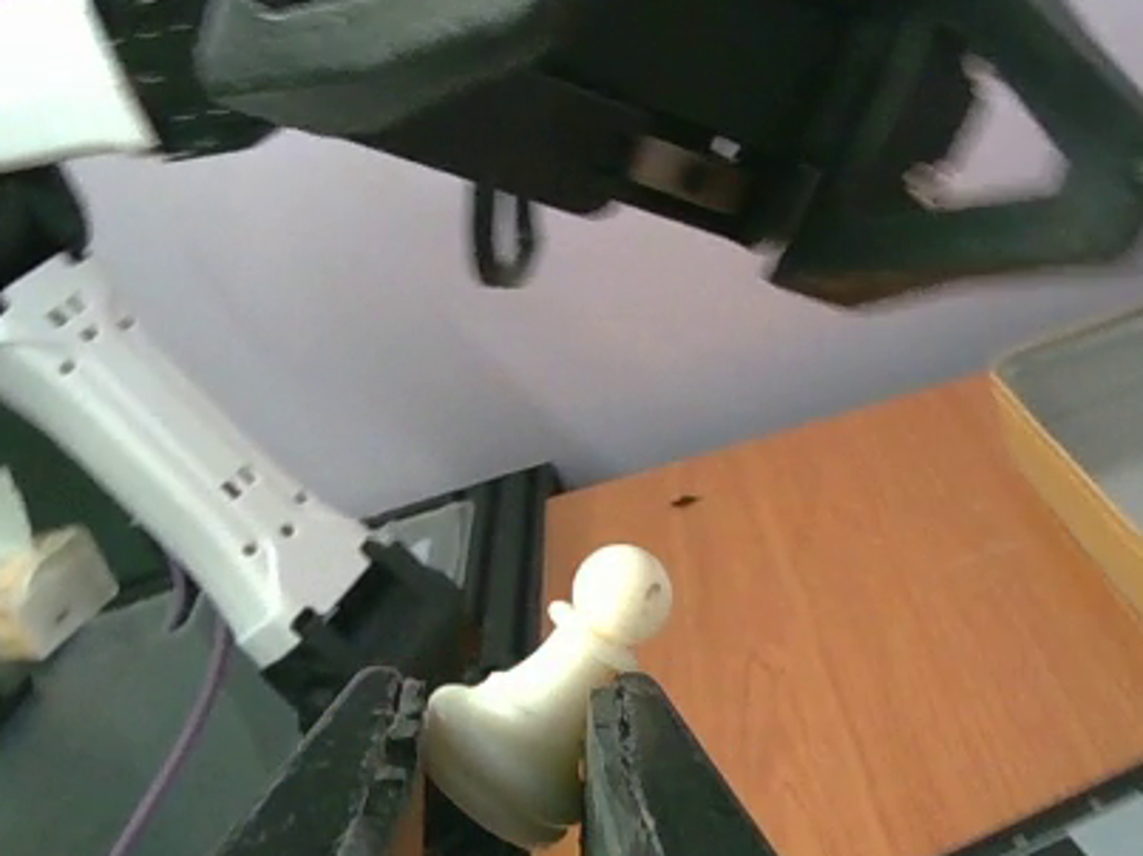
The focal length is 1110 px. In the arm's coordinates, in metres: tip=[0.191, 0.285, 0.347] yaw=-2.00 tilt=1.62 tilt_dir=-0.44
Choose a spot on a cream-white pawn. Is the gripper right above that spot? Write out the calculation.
Cream-white pawn: at (545, 727)
Going straight down, the gripper lands at: (517, 715)
Error right in the image ≈ 0.004 m
Error up in the image ≈ -0.007 m
Image right, in the arm's axes = (cos(yaw), sin(yaw)) = (cos(-2.00), sin(-2.00)) = (-0.416, -0.909)
Image up, in the arm's axes = (-sin(yaw), cos(yaw)) = (0.909, -0.416)
Move = error right × image right + error up × image up = 0.004 × (-0.416, -0.909) + (-0.007) × (0.909, -0.416) = (-0.008, -0.001) m
Goal = tip + move = (0.191, 0.285) + (-0.008, -0.001) = (0.183, 0.284) m
Distance to move = √((-0.008)² + (-0.001)²) = 0.008 m
Lined up (within 0.02 m)? 0.008 < 0.02, so yes
